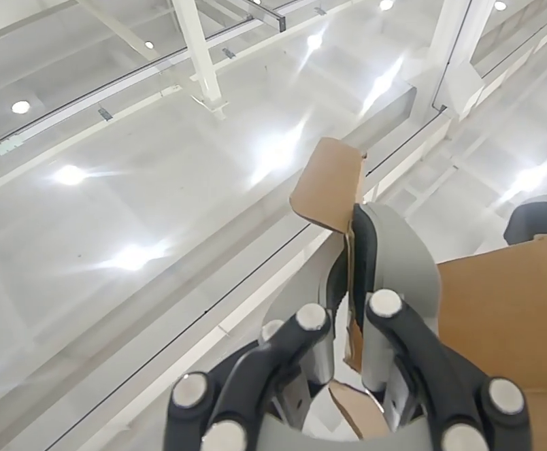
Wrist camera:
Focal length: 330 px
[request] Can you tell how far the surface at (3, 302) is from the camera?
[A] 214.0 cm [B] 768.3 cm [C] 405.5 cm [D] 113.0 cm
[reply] [C] 405.5 cm
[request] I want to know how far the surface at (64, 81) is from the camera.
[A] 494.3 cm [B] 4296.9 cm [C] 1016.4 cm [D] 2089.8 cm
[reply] [A] 494.3 cm
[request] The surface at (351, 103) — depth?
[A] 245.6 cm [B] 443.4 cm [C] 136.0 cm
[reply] [B] 443.4 cm
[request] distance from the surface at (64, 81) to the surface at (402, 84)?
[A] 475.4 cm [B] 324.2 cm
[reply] [A] 475.4 cm
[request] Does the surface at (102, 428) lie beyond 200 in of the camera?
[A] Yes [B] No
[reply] [B] No
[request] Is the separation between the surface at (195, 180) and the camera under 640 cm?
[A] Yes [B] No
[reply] [A] Yes
